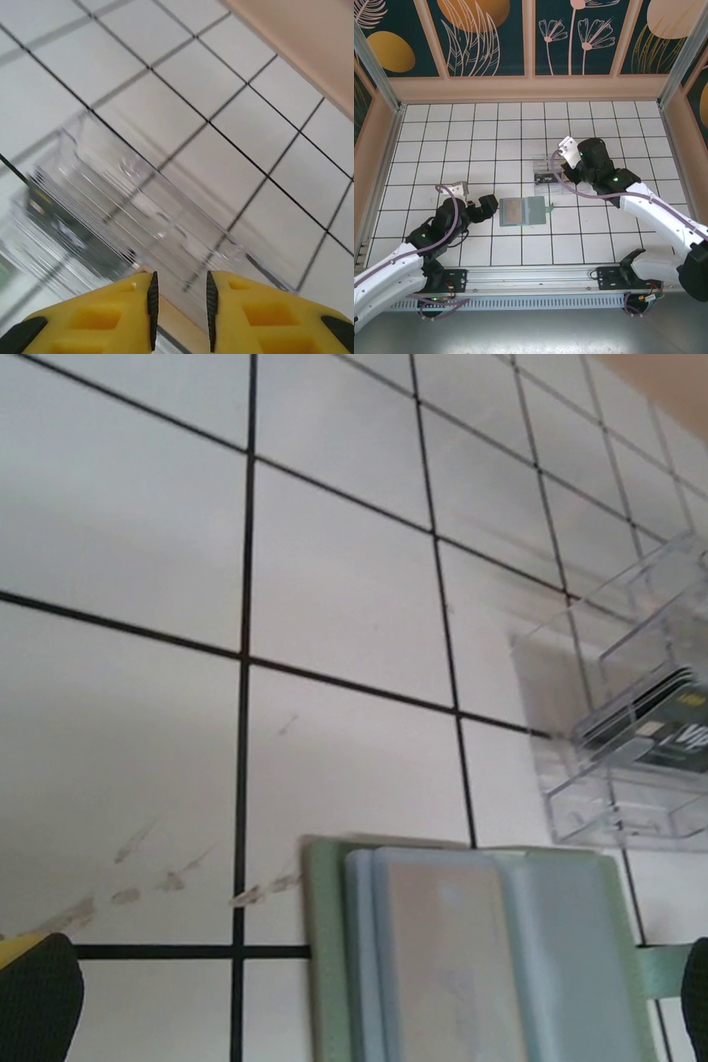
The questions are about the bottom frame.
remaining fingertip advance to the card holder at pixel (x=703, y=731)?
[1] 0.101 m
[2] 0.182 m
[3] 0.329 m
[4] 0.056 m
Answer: [2] 0.182 m
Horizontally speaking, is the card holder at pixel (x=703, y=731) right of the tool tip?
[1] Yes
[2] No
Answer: [1] Yes
